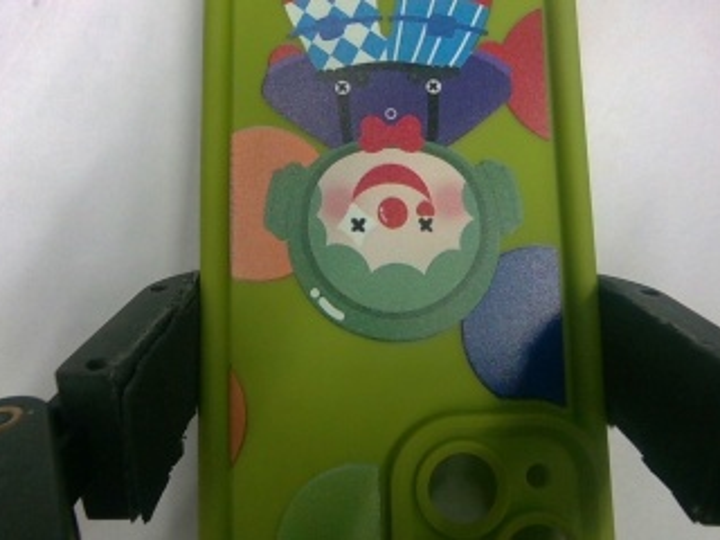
(1) Between the spot at pixel (286, 475) and the green phone case at pixel (383, 372), what's the distance? Roughly is fine. Reply in plain English.
Solution: The distance is about 23 millimeters.
(2) Tell me the distance from the viewpoint to the green phone case at pixel (383, 372). Roughly is fine. Reply in plain English.
Solution: Roughly 81 millimeters.
(3) Depth reading at the spot at pixel (390, 199)? Roughly is fine. Reply in plain English.
Solution: About 84 millimeters.
(4) what is distance of the spot at pixel (145, 412) to the camera
Roughly is fine. Reply in plain English.
Solution: Somewhere near 64 millimeters.
(5) Is the spot at pixel (286, 475) at a shallower depth than the spot at pixel (176, 50)?
Solution: Yes.
(6) How far is the spot at pixel (640, 327) away from the spot at pixel (271, 145)? Roughly is fine. Reply in plain English.
Solution: Estimated: 67 millimeters.
(7) Under 200 millimeters from the camera, the spot at pixel (482, 370)?
Solution: Yes.
(8) how far the spot at pixel (145, 412) from the spot at pixel (176, 50)
Roughly is fine. Reply in plain English.
Solution: Close to 82 millimeters.
